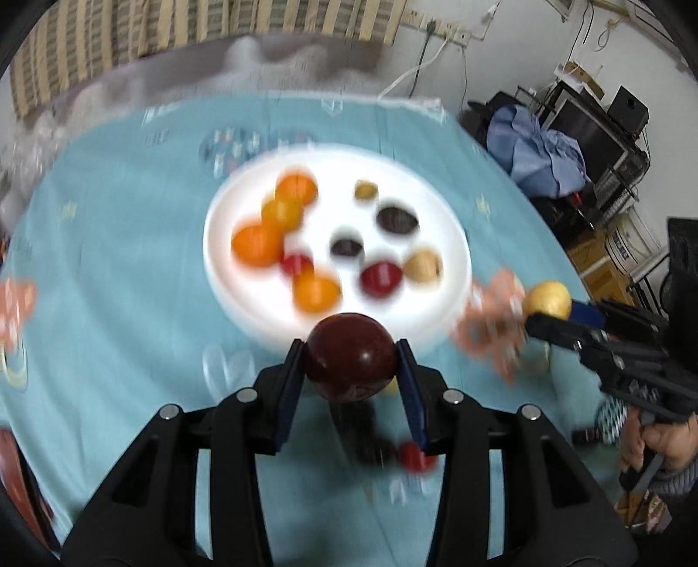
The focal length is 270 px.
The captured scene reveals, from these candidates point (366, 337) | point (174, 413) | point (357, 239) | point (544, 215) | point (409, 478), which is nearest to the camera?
point (174, 413)

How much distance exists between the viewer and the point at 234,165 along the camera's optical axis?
0.983ft

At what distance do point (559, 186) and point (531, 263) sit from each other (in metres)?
0.679

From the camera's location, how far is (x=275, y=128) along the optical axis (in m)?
0.346

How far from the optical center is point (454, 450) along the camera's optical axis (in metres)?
0.054

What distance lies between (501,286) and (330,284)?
20.7cm

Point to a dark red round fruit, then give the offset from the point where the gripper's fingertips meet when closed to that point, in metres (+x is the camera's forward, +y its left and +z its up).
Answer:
(351, 356), offset (-0.028, -0.001, 0.004)

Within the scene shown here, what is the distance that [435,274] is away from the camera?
0.773ft

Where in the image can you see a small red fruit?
(415, 454)

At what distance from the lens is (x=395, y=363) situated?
0.110m

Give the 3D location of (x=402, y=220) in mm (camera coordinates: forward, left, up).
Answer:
(269, -55, 58)

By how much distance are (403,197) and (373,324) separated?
9.15 inches

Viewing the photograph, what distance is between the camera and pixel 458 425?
2.52 inches

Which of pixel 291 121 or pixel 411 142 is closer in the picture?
pixel 291 121

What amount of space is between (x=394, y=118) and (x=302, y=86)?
61.2 centimetres

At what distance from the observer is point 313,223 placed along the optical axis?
0.888 feet

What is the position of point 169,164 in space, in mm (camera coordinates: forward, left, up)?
(278, 241, 151)

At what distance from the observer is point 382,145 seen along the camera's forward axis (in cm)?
37.5

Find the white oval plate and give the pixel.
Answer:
(445,227)

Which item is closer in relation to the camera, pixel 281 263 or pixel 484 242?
pixel 281 263
